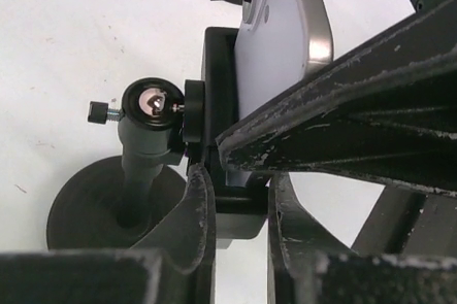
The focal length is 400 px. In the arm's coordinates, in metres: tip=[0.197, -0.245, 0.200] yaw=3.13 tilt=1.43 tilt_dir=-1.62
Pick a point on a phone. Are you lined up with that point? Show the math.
Phone: at (285, 35)
Where the gripper would land if it went straight down: (246, 168)
Gap right in the image: about -0.003 m
Gap up in the image: about 0.018 m
Image right, in the arm's axes = (cos(yaw), sin(yaw)) = (cos(3.13), sin(3.13)) = (-1.000, 0.012)
Image up, in the arm's axes = (-sin(yaw), cos(yaw)) = (-0.012, -1.000)
Move = gap right * image right + gap up * image up = -0.003 * (-1.000, 0.012) + 0.018 * (-0.012, -1.000) = (0.003, -0.018) m
New position = tip + move = (0.197, -0.245) + (0.003, -0.018) = (0.200, -0.263) m
Length of the move = sqrt(0.003^2 + (-0.018)^2) = 0.018 m
Lined up (within 0.02 m)? 0.018 < 0.02, so yes
